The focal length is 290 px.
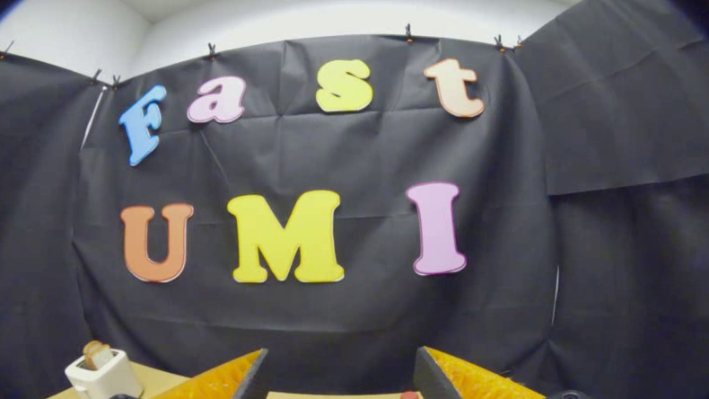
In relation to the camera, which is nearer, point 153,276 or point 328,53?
point 153,276

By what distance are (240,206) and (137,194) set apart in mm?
431

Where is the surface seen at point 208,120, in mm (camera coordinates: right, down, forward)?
(-494, -322, 870)

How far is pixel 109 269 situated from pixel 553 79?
180.8cm

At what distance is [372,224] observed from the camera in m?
0.828

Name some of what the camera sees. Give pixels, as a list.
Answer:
- white toaster (101, 375)

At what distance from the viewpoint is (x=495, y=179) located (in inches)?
33.98

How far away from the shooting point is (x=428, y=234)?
0.824 meters

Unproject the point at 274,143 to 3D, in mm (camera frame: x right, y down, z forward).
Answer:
(-246, -203, 860)

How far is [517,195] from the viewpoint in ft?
2.763

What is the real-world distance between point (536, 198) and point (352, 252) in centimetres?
64.4

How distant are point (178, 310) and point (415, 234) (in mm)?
816

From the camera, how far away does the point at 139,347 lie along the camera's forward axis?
2.304ft

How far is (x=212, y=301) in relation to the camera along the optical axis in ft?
2.512

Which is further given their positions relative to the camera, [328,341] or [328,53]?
[328,53]

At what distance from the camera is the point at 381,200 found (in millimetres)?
841

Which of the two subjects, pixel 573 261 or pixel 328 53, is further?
pixel 328 53

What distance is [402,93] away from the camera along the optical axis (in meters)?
0.903
